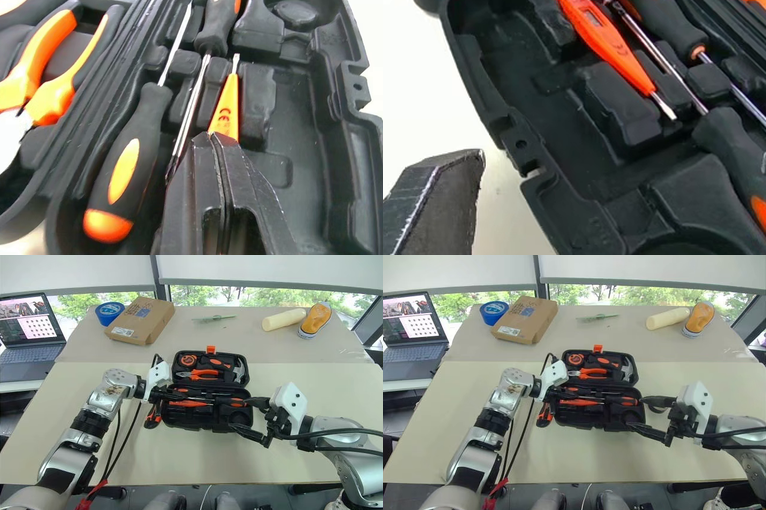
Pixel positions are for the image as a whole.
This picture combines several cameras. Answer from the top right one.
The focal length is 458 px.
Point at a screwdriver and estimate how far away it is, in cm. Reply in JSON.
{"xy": [675, 15], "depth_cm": 25.6}
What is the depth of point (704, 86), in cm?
22.7
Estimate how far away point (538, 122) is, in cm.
23.2
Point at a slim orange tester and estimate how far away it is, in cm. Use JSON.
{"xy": [606, 38], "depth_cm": 24.0}
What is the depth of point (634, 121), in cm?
21.5
